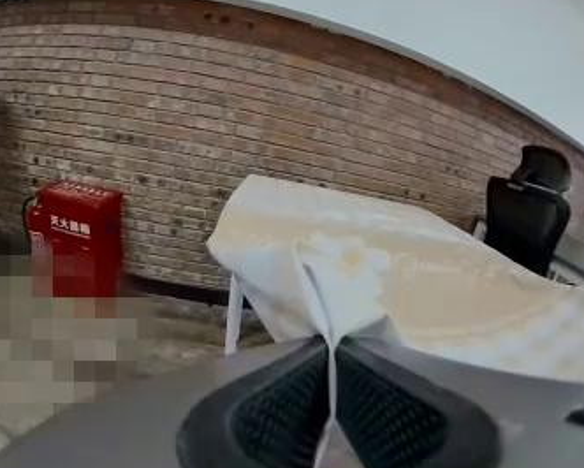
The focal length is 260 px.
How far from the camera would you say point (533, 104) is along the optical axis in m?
1.029

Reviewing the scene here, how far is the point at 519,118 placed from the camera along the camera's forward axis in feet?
3.900

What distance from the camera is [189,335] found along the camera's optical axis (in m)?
1.215

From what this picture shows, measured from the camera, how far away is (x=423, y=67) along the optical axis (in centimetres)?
107.2

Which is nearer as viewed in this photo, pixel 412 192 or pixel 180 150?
pixel 180 150

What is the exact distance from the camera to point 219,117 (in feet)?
3.680

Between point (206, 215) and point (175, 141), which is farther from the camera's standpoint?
point (206, 215)

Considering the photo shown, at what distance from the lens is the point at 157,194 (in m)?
1.231

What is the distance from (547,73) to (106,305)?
2746mm

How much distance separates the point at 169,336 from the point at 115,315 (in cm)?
30.8

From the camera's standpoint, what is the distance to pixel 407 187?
4.280ft

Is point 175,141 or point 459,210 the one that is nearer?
point 175,141

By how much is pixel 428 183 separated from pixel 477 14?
0.931 m

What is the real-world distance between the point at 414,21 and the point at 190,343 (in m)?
1.761

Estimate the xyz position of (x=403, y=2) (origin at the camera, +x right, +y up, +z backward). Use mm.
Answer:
(458, 1003, -838)

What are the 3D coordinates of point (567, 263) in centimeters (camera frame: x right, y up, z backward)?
(118.2, -16.3, -80.6)

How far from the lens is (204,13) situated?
940 millimetres
